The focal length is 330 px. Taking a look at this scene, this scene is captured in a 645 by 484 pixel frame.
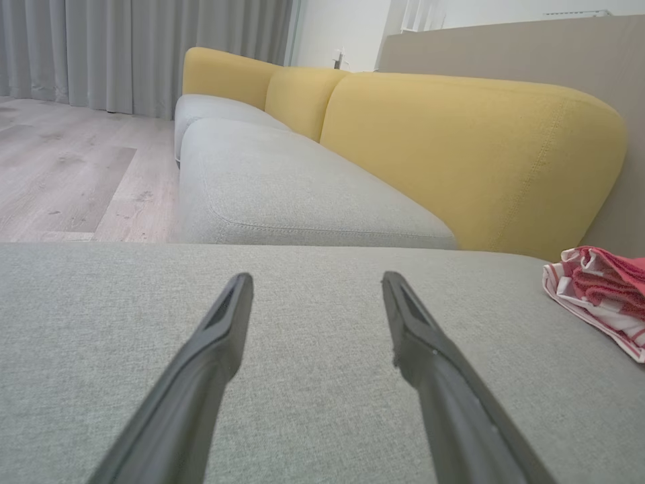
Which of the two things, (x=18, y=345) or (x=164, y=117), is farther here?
(x=164, y=117)

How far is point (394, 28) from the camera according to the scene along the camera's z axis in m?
1.695

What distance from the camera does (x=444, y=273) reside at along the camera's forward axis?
0.401 meters

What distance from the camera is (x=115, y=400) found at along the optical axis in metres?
0.159

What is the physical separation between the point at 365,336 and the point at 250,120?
1.534 metres

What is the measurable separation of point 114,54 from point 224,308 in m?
3.541

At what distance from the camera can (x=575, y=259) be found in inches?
14.78

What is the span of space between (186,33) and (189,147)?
2.488m

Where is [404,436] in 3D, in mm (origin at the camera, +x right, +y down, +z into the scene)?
(46, 109, 179)

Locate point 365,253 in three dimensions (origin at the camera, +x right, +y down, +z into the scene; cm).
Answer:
(5.4, 1.5, 42.1)

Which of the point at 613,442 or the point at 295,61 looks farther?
the point at 295,61

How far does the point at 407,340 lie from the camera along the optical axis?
8.9 centimetres

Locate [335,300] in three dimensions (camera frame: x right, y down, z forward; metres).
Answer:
(0.011, 0.051, 0.287)

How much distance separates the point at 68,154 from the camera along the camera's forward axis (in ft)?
5.322

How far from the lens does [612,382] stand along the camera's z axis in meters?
0.272

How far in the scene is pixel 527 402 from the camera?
22.4 centimetres

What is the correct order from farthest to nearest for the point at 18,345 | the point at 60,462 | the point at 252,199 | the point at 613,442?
the point at 252,199
the point at 613,442
the point at 18,345
the point at 60,462

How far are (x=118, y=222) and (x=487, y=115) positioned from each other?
3.750 feet

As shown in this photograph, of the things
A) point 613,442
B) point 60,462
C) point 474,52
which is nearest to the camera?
point 60,462

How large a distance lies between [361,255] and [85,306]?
285 millimetres

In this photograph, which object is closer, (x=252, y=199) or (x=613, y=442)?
(x=613, y=442)

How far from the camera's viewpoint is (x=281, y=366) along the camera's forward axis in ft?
0.670

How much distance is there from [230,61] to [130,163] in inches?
46.06
